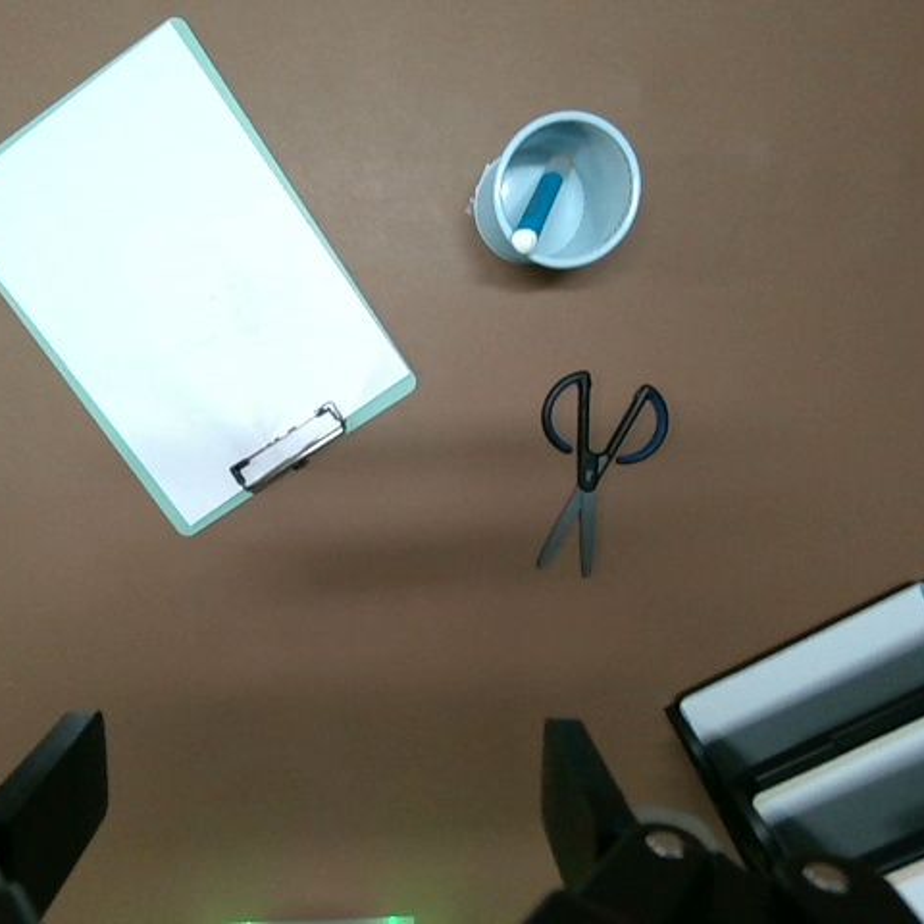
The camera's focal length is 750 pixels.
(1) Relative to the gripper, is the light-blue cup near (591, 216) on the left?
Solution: no
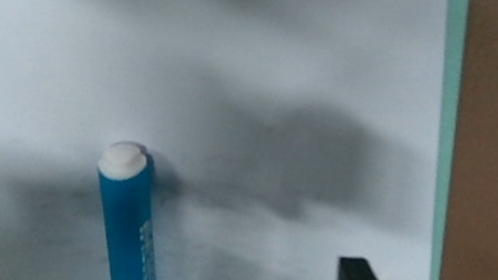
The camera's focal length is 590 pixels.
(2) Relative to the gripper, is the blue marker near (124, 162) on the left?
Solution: yes
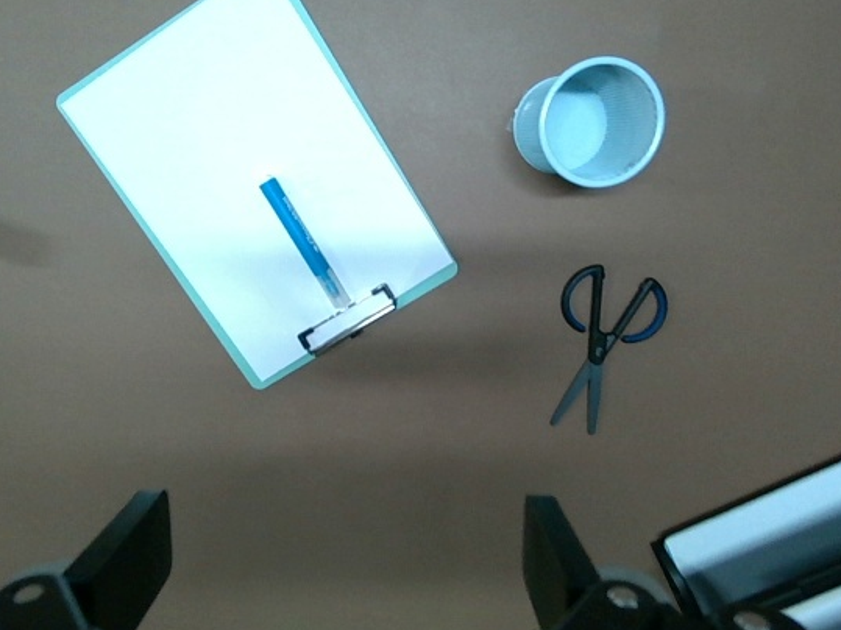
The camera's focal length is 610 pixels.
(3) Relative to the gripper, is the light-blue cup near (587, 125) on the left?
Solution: no
